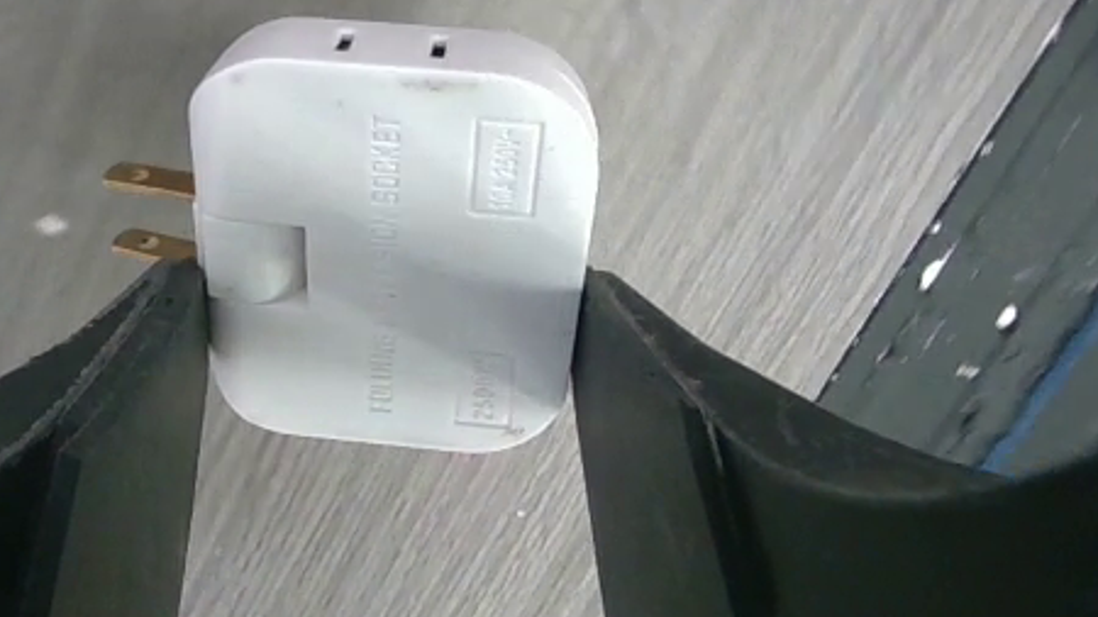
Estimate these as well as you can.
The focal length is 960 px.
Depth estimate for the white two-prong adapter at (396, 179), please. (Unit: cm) ~12.6 cm
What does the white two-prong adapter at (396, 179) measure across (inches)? ~2.1 in
